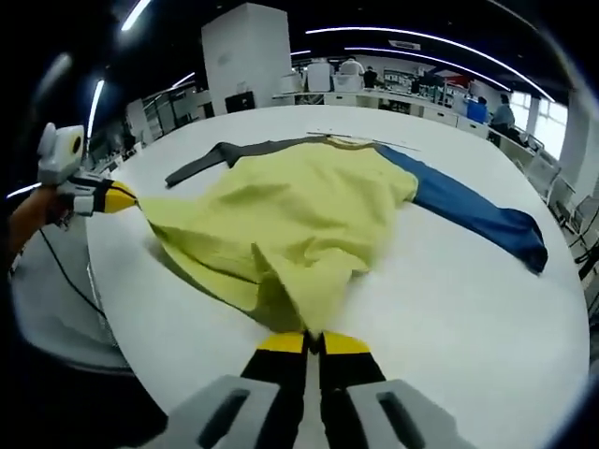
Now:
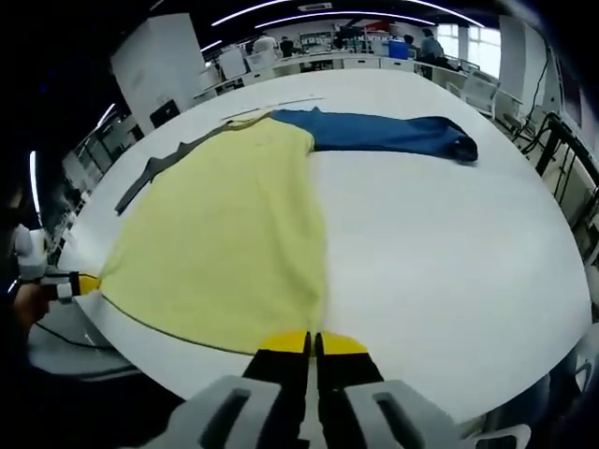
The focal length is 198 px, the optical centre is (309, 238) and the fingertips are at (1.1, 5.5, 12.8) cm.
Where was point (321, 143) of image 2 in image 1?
[418, 197]
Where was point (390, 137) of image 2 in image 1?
[480, 219]
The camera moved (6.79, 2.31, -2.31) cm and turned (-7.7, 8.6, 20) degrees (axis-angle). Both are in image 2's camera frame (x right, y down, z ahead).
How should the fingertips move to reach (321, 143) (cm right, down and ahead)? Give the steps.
Match in image 1: (418, 197)
Lens distortion: too large to triangulate
Depth: about 24.4 cm
Right of the camera: about 1.6 cm
Down from the camera: about -12.8 cm
From the fingertips = (right, down, depth) - fingertips = (1.6, -12.8, 24.4) - (1.1, 5.5, 12.8) = (0.5, -18.3, 11.6) cm
Is that point where the fingertips would close? no
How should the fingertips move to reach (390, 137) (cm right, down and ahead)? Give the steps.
Match in image 1: (480, 219)
Lens distortion: too large to triangulate
Depth: about 23.3 cm
Right of the camera: about 11.3 cm
Down from the camera: about -14.1 cm
From the fingertips = (right, down, depth) - fingertips = (11.3, -14.1, 23.3) - (1.1, 5.5, 12.8) = (10.2, -19.6, 10.5) cm
Is that point where the fingertips would close? no
